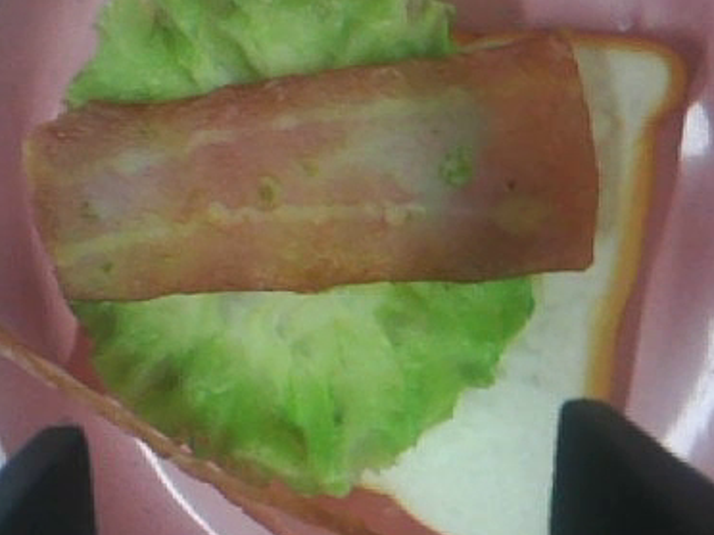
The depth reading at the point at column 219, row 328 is 21.0 centimeters.
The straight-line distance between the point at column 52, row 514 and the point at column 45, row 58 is 14.9 centimeters.
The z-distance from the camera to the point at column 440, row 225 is 18.0 centimeters.
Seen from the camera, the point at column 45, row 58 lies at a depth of 22.3 centimeters.
